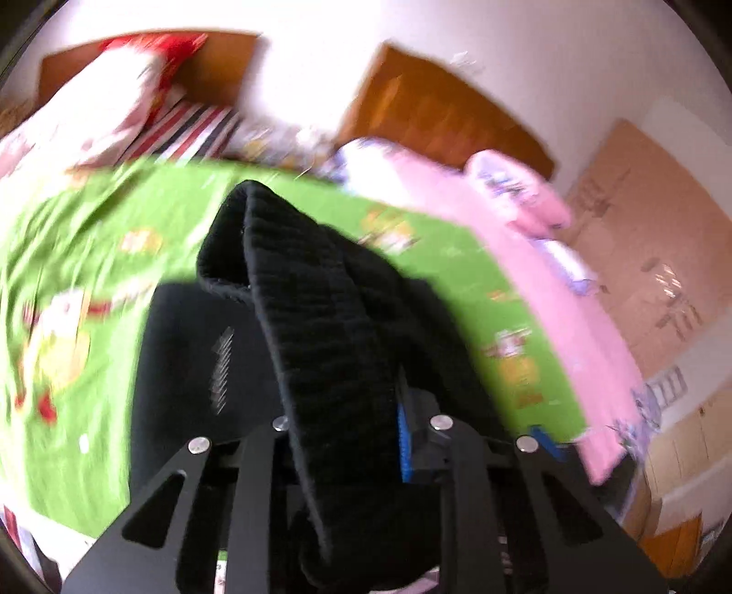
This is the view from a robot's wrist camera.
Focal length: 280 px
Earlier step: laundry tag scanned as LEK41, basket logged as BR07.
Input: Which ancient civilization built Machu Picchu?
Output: Machu Picchu was built by the Inca.
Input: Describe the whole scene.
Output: A gripper is over a bed in a bedroom, with a dark piece of fabric bunched up in front of it. The bed has a bright green cover with cartoon-like prints, and there are pillows and pink bedding nearby. Wooden furniture stands against a pale wall in the background.
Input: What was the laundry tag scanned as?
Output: The laundry tag was scanned as LEK41.
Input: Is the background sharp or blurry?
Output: Somewhat blurry.
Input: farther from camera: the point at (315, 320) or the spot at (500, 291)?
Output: The spot at (500, 291)
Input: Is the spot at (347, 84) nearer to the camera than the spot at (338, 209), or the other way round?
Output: The spot at (338, 209)
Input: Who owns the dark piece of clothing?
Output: The photo can't show who owns it.
